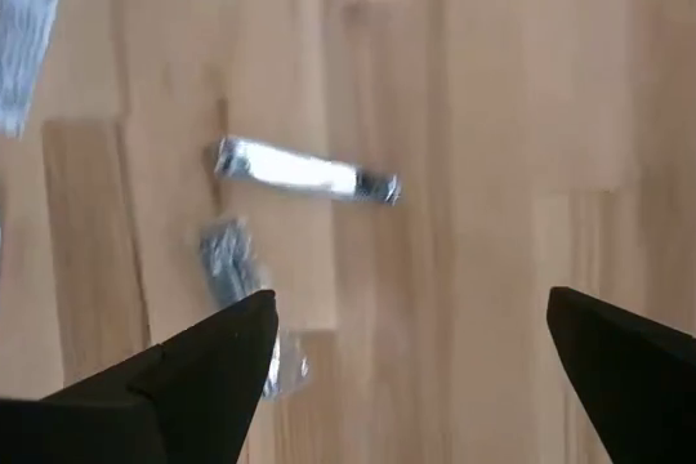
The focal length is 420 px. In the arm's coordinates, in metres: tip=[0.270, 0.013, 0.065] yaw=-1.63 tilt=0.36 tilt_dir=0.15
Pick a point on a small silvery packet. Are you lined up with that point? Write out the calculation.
Small silvery packet: at (13, 40)
Going straight down, the gripper lands at: (419, 271)
Offset right in the picture ≈ -0.182 m
Offset up in the picture ≈ 0.103 m
Picture right, in the arm's axes = (cos(yaw), sin(yaw)) = (cos(-1.63), sin(-1.63)) = (-0.059, -0.998)
Picture up, in the arm's axes = (-sin(yaw), cos(yaw)) = (0.998, -0.059)
Move = offset right · picture right + offset up · picture up = -0.182 · (-0.059, -0.998) + 0.103 · (0.998, -0.059) = (0.114, 0.176) m
Goal = tip + move = (0.270, 0.013) + (0.114, 0.176) = (0.384, 0.189) m
Distance to move = √(0.114² + 0.176²) = 0.210 m
Lined up (within 0.02 m)? 0.210 ≥ 0.02, so no
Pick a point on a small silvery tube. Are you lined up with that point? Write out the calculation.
Small silvery tube: at (288, 169)
Going straight down, the gripper lands at: (419, 271)
Offset right in the picture ≈ -0.058 m
Offset up in the picture ≈ 0.045 m
Picture right, in the arm's axes = (cos(yaw), sin(yaw)) = (cos(-1.63), sin(-1.63)) = (-0.059, -0.998)
Picture up, in the arm's axes = (-sin(yaw), cos(yaw)) = (0.998, -0.059)
Move = offset right · picture right + offset up · picture up = -0.058 · (-0.059, -0.998) + 0.045 · (0.998, -0.059) = (0.048, 0.055) m
Goal = tip + move = (0.270, 0.013) + (0.048, 0.055) = (0.318, 0.068) m
Distance to move = √(0.048² + 0.055²) = 0.073 m
Lined up (within 0.02 m)? 0.073 ≥ 0.02, so no
